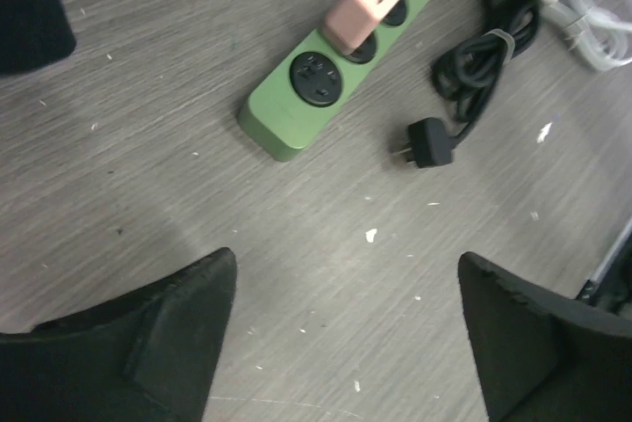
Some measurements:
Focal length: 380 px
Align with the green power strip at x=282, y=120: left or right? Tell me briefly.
Hmm, left.
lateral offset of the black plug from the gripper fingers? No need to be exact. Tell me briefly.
2 in right to line up with the black plug.
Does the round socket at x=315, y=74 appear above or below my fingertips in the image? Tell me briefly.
The round socket at x=315, y=74 appears above the fingertips in the image.
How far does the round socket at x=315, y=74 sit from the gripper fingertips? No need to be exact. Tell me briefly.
I'd put it at 5 in.
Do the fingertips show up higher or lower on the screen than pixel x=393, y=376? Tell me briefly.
In the photo, the fingertips appear higher than pixel x=393, y=376.
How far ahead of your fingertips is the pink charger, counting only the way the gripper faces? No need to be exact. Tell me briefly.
Still 6 in.
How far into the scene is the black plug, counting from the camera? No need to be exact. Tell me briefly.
It's 10 in away.
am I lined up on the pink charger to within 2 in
yes
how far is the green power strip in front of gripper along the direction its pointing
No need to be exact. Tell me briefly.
4 in or so.
